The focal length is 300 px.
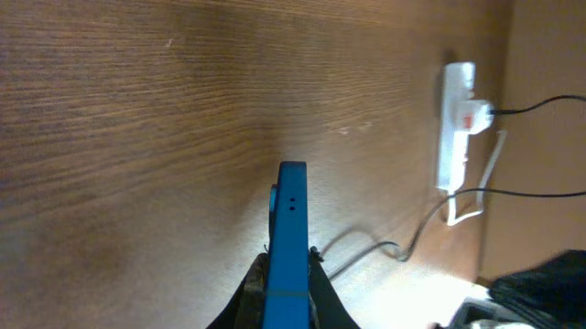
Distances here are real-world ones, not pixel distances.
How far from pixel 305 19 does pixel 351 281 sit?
0.288 m

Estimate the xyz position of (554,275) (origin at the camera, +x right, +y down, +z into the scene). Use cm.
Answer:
(18.1, 7.7, 20.5)

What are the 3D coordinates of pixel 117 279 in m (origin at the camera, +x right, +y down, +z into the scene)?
(-0.102, 0.066, 0.171)

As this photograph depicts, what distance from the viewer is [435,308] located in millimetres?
604

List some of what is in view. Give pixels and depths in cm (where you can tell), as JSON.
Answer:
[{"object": "socket", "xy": [458, 123], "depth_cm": 45.4}, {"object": "thick white cord", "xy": [483, 183]}]

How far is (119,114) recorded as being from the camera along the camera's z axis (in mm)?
160

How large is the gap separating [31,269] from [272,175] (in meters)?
0.154

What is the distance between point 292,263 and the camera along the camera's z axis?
0.266 ft

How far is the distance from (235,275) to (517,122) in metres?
0.811

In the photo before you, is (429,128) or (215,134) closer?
(215,134)

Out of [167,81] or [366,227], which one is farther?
[366,227]

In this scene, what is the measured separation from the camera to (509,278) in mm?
202

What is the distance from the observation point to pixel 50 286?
0.149 metres

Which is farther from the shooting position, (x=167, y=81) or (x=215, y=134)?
(x=215, y=134)

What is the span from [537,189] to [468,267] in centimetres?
25.9

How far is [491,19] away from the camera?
23.26 inches

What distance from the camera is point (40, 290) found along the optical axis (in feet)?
0.481

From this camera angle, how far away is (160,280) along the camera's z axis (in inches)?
7.43
